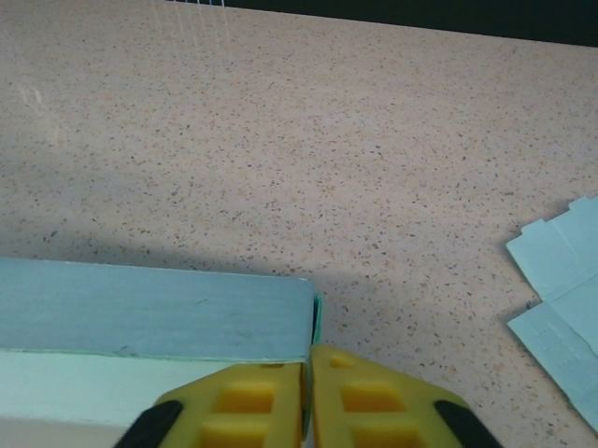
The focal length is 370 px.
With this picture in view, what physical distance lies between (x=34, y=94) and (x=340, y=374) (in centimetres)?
43.2

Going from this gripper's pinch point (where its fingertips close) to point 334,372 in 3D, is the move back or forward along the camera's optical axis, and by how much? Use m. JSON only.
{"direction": "back", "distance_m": 0.020}

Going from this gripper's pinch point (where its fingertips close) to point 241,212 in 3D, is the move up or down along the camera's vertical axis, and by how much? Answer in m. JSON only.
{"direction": "up", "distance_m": 0.046}

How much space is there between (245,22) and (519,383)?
0.48m

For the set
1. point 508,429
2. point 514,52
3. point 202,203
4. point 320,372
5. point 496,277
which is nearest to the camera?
point 320,372

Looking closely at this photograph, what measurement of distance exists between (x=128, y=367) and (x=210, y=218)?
0.604 feet

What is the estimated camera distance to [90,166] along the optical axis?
29.6 cm

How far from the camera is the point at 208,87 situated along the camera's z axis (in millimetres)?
372

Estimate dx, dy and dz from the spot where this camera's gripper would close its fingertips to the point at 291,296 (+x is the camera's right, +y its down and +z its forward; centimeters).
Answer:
(-0.4, -1.5, 1.0)

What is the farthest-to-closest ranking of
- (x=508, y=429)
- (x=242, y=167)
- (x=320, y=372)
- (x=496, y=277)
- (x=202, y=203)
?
1. (x=242, y=167)
2. (x=202, y=203)
3. (x=496, y=277)
4. (x=508, y=429)
5. (x=320, y=372)

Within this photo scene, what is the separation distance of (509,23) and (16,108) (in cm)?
54.9

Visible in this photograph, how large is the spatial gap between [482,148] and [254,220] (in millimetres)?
206

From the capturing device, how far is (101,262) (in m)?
0.24

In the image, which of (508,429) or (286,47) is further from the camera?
(286,47)

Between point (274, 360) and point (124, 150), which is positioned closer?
point (274, 360)

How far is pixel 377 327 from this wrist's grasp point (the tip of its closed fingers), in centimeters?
12.8

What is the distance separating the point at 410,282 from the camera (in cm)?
23.0

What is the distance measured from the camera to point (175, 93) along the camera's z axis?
1.194 ft

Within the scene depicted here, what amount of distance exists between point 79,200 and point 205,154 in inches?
3.97

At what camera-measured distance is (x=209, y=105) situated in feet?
1.15

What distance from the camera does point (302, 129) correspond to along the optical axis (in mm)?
327

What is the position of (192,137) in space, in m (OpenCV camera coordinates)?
(-0.094, -0.079, 0.320)

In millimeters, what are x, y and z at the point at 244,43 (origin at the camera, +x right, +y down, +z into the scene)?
(-67, -220, 433)

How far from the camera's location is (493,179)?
289 millimetres

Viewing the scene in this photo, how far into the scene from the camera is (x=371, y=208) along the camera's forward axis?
0.882 ft

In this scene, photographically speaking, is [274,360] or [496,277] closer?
[274,360]

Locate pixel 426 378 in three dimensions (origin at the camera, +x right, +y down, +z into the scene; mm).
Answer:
(67, 80, 193)
